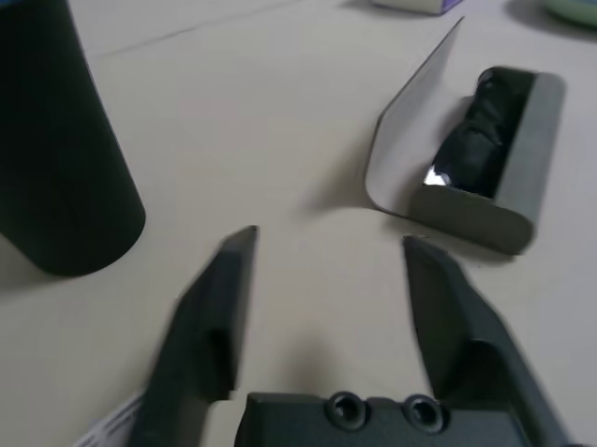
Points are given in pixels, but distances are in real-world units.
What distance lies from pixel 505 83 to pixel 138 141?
26.8cm

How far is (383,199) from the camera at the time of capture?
0.709 ft

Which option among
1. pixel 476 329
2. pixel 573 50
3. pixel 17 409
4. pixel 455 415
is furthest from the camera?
pixel 573 50

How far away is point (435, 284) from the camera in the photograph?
0.10 meters

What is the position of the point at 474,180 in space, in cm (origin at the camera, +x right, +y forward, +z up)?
(9.2, 19.2, 2.3)

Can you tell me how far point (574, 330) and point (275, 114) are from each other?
230 millimetres

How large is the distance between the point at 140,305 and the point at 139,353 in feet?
0.09

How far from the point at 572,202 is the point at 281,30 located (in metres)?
0.34

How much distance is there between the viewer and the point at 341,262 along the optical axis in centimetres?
19.0

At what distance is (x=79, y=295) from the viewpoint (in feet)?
0.63

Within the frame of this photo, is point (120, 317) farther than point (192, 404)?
Yes

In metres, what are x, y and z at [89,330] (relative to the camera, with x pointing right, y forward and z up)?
(-0.102, 0.178, -0.052)

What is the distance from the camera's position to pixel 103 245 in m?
0.19

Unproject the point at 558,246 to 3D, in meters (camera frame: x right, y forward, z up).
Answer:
(0.132, 0.185, -0.012)

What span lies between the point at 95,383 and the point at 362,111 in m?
0.24

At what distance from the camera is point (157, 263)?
20.1cm

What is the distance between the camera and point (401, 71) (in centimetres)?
32.2

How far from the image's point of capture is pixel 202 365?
7.7cm

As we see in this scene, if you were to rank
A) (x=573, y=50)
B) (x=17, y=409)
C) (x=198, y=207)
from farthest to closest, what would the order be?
(x=573, y=50) → (x=198, y=207) → (x=17, y=409)

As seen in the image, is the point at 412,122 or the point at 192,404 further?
the point at 412,122

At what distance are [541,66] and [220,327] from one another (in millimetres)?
364

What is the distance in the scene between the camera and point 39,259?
0.18 meters

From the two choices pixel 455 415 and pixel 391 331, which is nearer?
pixel 455 415
